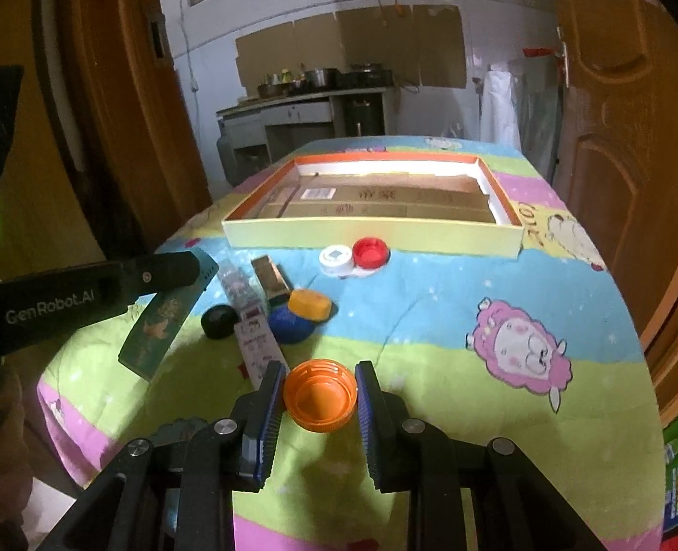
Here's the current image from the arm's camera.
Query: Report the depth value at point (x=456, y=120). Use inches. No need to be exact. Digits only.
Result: 72
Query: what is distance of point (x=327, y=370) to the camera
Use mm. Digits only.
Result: 115
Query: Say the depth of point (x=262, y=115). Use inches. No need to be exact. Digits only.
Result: 68
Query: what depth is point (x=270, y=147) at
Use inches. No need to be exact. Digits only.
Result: 75
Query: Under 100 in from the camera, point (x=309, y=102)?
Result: Yes.
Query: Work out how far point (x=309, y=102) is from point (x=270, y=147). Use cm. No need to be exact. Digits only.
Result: 46
